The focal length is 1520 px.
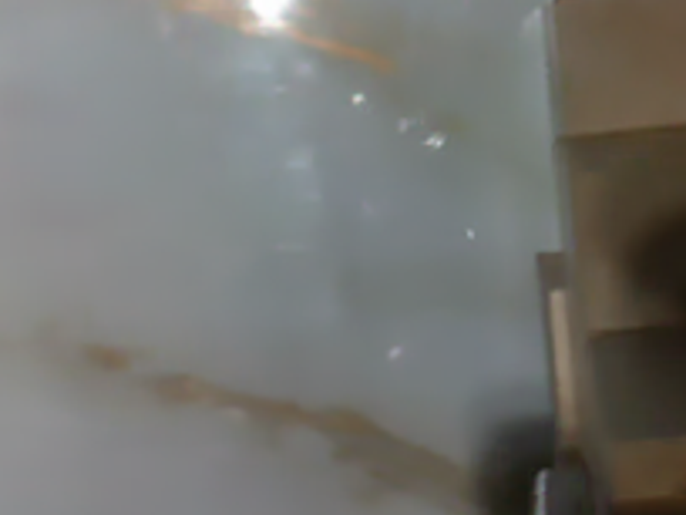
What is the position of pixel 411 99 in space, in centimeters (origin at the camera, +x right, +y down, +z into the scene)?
(1.6, -3.7, 35.6)

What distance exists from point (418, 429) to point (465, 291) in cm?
3.4

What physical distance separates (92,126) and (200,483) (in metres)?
0.087

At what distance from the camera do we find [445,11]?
0.354 metres

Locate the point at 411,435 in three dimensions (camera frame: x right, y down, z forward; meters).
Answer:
(0.017, 0.042, 0.365)

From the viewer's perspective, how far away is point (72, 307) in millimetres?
366

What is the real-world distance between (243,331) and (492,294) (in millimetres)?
59

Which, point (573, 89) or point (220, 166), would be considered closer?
point (573, 89)

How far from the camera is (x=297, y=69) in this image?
1.171 feet

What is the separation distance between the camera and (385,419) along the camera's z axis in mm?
365

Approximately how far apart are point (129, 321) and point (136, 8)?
0.238 feet

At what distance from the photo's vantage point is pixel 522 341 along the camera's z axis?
0.361 m

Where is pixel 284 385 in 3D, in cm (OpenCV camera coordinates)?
(-1.3, 3.0, 36.6)

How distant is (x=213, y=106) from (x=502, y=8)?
0.071 meters

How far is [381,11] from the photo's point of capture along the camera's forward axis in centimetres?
35.4

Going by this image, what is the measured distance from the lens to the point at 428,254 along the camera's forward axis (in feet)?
1.182

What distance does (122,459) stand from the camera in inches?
14.54

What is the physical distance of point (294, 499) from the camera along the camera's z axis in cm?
36.8

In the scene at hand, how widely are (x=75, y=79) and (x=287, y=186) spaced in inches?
2.13
